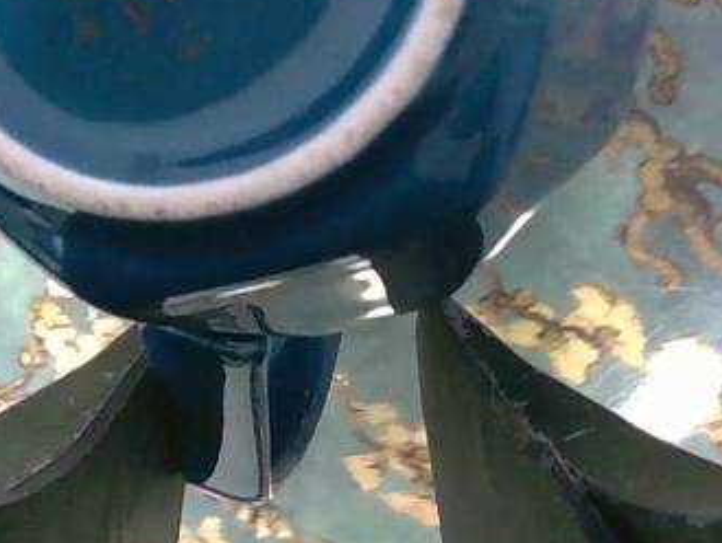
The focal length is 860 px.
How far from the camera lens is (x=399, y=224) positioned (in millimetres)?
63

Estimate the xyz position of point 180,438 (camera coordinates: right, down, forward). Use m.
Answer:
(-0.026, 0.024, 0.122)

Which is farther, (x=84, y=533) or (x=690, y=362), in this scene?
(x=690, y=362)

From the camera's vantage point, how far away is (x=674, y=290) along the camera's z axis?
0.17m

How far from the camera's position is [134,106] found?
6.1 centimetres

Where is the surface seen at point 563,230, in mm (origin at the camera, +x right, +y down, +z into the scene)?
(39, -8, 166)

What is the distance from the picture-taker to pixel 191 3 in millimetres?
60

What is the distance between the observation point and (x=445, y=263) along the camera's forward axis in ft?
0.25

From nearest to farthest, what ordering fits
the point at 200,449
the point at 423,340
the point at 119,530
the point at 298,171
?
1. the point at 298,171
2. the point at 119,530
3. the point at 200,449
4. the point at 423,340

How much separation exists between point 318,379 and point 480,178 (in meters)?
0.07

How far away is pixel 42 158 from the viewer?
0.200ft

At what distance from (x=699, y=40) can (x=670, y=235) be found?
0.119 ft

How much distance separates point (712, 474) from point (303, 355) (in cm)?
5.5

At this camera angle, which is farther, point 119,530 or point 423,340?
point 423,340

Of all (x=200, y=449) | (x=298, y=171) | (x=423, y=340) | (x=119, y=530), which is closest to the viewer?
(x=298, y=171)

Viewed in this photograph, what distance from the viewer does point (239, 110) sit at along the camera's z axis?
60mm

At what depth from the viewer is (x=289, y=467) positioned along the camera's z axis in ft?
0.44

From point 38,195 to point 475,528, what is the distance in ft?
0.24

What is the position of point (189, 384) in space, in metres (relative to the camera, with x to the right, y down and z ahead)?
(-0.023, 0.015, 0.113)

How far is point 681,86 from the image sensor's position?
0.522 feet

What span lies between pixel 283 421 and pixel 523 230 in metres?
0.07

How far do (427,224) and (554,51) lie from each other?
0.02 metres

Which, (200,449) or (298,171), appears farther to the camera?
(200,449)
